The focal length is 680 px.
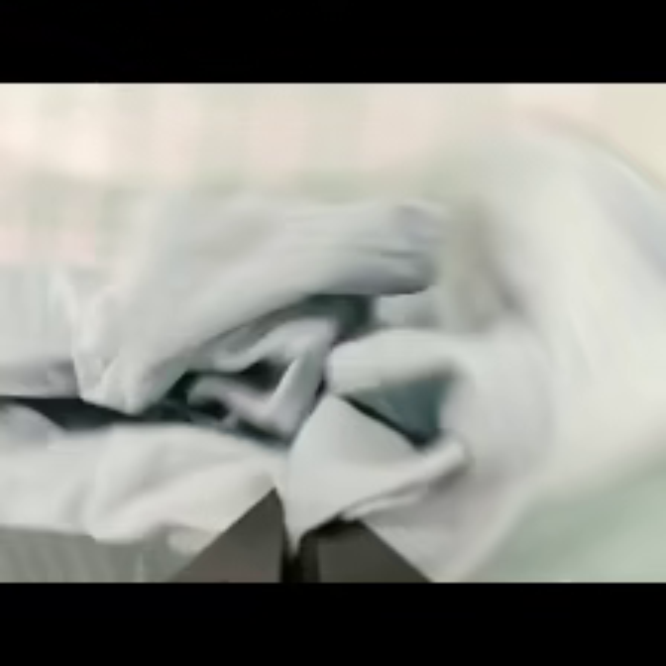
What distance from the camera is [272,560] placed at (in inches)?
5.59

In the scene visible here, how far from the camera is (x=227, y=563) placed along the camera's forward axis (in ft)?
0.45

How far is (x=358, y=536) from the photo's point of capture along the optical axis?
153 mm

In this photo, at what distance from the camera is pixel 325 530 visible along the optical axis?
0.519 ft
